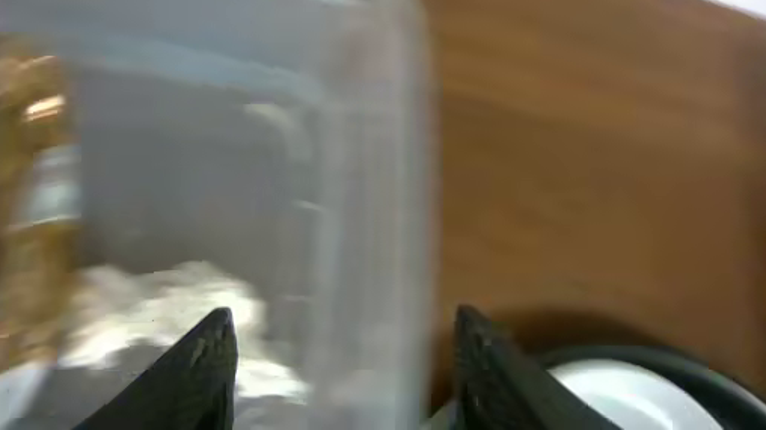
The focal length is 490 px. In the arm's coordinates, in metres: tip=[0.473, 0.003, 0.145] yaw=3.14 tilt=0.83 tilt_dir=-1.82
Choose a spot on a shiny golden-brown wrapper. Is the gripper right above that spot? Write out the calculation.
Shiny golden-brown wrapper: pixel (21, 174)
Where the gripper would land: (262, 333)
Gap right in the image ≈ -0.108 m
Gap up in the image ≈ 0.063 m
Image right, in the arm's axes = (cos(yaw), sin(yaw)) = (cos(3.14), sin(3.14)) = (-1.000, 0.002)
Image up, in the arm's axes = (-sin(yaw), cos(yaw)) = (-0.002, -1.000)
Move = gap right * image right + gap up * image up = -0.108 * (-1.000, 0.002) + 0.063 * (-0.002, -1.000) = (0.108, -0.063) m
Goal = tip + move = (0.473, 0.003) + (0.108, -0.063) = (0.581, -0.060) m
Length of the move = sqrt(0.108^2 + (-0.063)^2) = 0.125 m
Lined up (within 0.02 m)? 0.125 >= 0.02, so no
